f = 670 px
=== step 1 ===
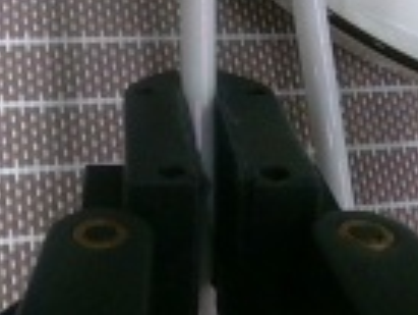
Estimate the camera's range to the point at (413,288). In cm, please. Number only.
6.5
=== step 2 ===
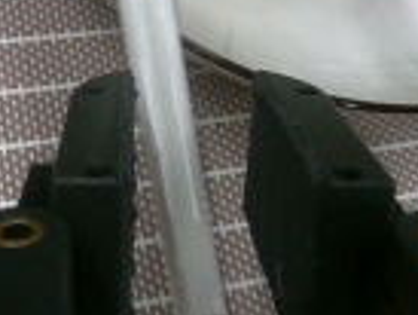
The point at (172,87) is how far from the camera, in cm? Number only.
11.0
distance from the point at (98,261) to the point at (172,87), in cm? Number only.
4.2
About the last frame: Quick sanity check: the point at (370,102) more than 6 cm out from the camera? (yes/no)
Yes
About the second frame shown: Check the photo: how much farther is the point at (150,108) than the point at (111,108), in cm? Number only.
2.1
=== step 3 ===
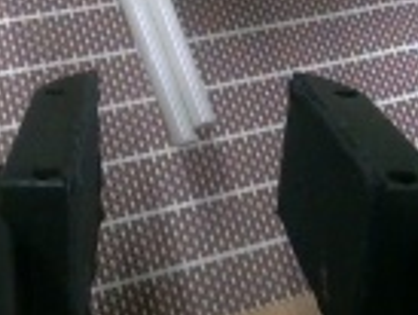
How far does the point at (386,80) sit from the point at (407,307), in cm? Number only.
10.2
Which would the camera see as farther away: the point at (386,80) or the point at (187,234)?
point at (386,80)
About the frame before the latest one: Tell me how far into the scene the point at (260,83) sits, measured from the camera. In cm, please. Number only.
9.9
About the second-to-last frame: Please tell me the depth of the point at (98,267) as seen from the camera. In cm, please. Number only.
7.6
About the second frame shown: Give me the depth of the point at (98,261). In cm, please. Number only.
7.6
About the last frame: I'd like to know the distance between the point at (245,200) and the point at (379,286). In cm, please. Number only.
7.5
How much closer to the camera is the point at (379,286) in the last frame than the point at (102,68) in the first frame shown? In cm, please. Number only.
5.0
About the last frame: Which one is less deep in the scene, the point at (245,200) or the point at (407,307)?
point at (407,307)
